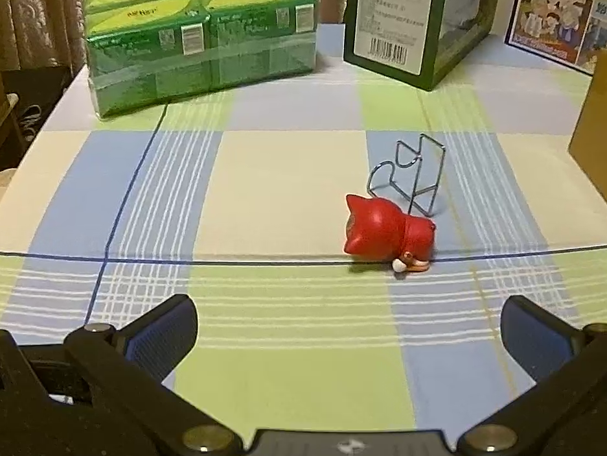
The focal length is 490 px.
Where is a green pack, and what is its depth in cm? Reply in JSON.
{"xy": [271, 10], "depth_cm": 50.2}
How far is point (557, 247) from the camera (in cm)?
39.0
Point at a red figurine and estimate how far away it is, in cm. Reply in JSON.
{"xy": [379, 233], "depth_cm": 34.4}
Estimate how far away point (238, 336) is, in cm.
30.4
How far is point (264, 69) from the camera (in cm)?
54.0
